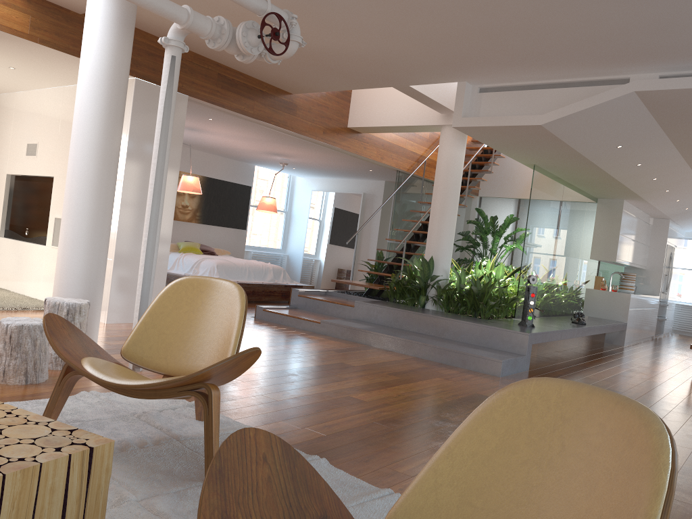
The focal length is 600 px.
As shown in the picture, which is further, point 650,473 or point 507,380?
point 507,380

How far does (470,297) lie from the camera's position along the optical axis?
267 inches

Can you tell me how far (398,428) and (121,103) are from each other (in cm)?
292

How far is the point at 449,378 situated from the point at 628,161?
373 centimetres

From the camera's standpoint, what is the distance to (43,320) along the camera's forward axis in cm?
245

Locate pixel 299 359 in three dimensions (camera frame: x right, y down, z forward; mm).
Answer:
(-386, 830, 4991)

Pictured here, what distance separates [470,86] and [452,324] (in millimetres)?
2401

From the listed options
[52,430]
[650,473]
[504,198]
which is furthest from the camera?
[504,198]

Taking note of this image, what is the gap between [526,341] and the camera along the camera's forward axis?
19.0ft

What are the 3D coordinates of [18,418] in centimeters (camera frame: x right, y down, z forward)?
(-69, 34, 127)

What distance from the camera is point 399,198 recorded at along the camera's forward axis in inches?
372

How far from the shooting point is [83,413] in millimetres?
2926

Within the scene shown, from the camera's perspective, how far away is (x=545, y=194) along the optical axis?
7.68 metres

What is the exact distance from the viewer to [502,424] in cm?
133

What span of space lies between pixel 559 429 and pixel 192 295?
207 centimetres

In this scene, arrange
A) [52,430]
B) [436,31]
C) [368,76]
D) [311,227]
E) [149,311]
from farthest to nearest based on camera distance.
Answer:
[311,227], [368,76], [436,31], [149,311], [52,430]

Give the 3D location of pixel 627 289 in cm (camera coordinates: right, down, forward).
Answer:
(510, 54, 1085)

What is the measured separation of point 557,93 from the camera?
17.6 feet

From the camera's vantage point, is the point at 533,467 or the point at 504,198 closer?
the point at 533,467

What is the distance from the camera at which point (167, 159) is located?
12.8ft

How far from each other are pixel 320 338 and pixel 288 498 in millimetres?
4952

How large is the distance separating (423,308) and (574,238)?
10.4 feet

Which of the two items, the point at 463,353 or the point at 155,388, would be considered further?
the point at 463,353
